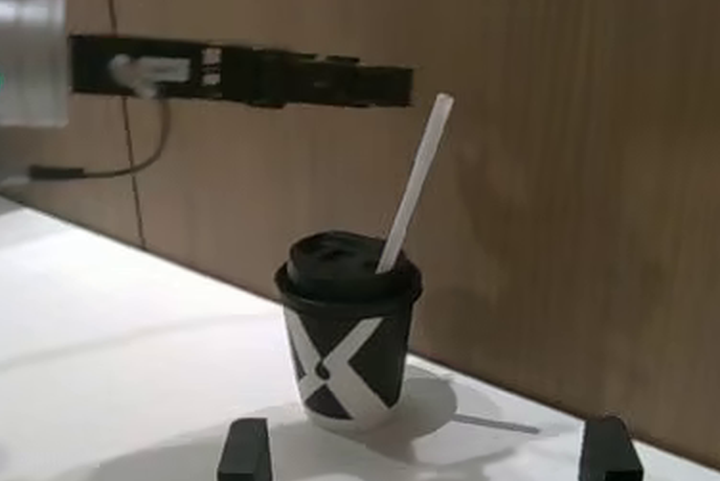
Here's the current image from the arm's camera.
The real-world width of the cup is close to 72 millimeters.
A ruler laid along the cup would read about 125 millimeters.
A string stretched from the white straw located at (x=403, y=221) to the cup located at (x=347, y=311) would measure 59 millimeters.
